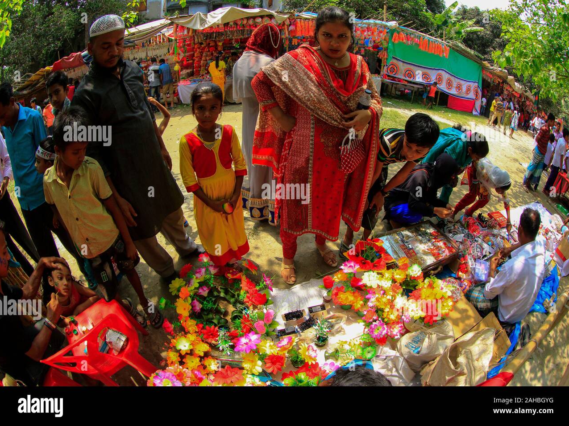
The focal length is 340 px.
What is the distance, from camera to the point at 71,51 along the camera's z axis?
53.8 ft

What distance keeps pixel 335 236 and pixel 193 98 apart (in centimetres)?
161

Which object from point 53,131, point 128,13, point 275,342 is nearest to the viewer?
point 53,131

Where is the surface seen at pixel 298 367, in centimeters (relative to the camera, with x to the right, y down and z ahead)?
(9, 101, 222)

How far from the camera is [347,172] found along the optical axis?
2.73 m

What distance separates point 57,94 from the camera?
3.05m

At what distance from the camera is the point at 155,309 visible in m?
2.68

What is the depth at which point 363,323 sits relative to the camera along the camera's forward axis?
247 centimetres

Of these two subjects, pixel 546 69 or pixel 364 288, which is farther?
pixel 546 69

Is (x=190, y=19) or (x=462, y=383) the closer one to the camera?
(x=462, y=383)

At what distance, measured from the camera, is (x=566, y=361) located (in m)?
2.94

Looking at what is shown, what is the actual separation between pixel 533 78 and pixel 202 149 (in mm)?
5510

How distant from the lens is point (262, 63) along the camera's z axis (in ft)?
10.2

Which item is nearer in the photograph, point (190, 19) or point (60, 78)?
point (60, 78)

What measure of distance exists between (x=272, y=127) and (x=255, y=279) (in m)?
1.37

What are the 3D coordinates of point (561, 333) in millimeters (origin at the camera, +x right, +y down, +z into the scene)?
(2581, 1122, 3171)

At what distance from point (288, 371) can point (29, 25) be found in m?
18.3

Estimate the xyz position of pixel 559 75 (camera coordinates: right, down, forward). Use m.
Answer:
(4.07, -2.05, 5.04)

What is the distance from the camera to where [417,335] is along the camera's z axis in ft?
7.63

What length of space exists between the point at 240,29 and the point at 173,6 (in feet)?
77.2

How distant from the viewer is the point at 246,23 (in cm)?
1053

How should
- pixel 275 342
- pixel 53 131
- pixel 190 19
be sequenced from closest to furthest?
pixel 53 131
pixel 275 342
pixel 190 19

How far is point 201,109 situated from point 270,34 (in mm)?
1282
